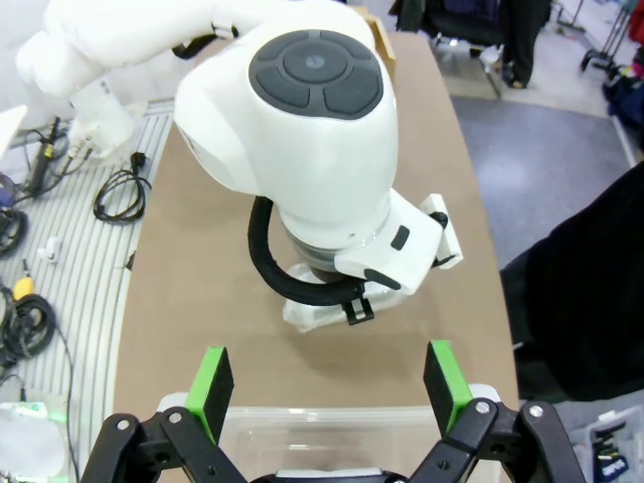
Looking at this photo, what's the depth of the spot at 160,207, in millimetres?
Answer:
613 mm
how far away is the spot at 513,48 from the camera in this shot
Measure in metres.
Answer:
1.945 m
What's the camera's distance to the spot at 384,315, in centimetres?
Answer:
51.5 cm
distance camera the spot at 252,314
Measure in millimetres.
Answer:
521 mm
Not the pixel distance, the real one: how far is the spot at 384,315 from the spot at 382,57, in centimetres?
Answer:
53.8 cm
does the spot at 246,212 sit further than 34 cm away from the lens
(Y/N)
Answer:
Y
